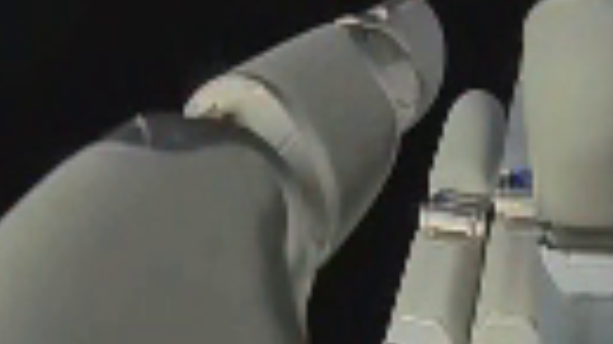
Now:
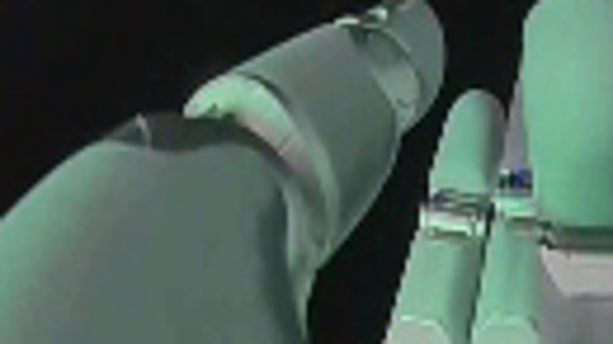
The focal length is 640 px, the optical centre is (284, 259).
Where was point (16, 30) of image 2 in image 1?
[17, 28]
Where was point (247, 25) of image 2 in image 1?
[248, 25]
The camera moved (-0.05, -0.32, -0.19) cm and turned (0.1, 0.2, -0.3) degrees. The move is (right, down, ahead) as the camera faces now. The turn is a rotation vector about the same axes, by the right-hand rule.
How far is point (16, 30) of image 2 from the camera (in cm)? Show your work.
Match in image 1: (17, 28)
Lens distortion: too large to triangulate
Depth by eye ~ 81.1 cm
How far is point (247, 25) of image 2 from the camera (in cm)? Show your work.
Match in image 1: (248, 25)
Lens distortion: too large to triangulate
Depth by eye ~ 75.8 cm
